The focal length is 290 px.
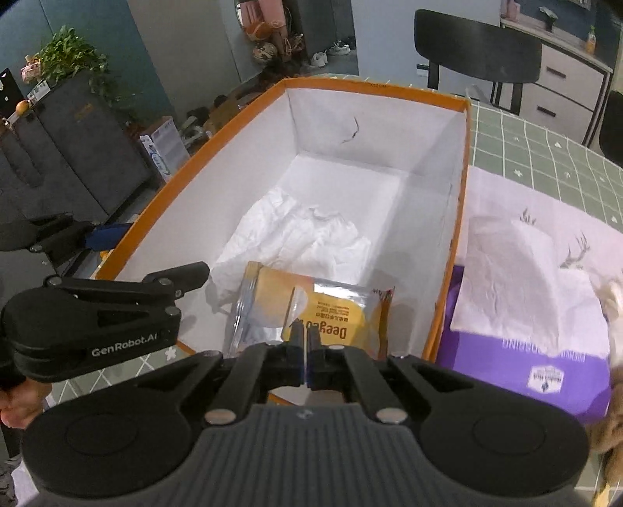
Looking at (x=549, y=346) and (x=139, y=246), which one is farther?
(x=139, y=246)

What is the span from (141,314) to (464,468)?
13.9cm

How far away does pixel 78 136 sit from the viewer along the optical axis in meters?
1.079

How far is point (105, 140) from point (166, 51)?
879 mm

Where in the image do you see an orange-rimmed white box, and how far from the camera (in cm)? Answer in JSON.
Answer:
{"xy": [389, 87], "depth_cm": 24.3}

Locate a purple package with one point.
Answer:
(537,366)

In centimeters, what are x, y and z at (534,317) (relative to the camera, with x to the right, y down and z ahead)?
(13.4, 3.3, 13.2)

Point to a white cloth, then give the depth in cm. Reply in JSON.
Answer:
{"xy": [518, 273], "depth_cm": 14.4}

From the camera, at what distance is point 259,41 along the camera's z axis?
211.5 centimetres

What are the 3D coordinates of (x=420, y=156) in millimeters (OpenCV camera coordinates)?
(122, -113, 286)

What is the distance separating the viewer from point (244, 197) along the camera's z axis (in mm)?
316

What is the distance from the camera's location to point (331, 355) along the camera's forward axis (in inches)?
3.81

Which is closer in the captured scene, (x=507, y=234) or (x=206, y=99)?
(x=507, y=234)

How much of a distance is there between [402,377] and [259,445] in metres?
0.046

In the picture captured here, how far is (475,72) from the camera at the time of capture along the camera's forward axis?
0.672 metres

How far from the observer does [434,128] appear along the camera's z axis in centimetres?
25.1

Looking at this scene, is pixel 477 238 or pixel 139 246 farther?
pixel 139 246

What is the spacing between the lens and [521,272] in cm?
14.3

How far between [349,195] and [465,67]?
799mm

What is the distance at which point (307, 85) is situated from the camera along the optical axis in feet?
0.903
